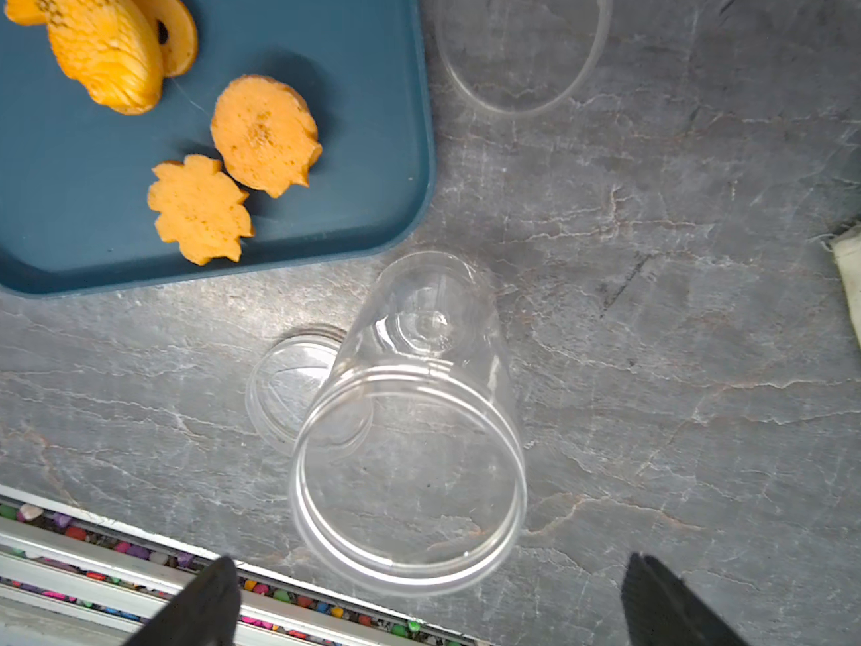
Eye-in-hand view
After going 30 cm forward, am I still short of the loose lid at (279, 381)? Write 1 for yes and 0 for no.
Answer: 0
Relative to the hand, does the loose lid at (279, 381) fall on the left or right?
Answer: left
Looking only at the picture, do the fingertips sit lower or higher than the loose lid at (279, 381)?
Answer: lower
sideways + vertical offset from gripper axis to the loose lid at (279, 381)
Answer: left: 8.1 cm, down: 3.9 cm
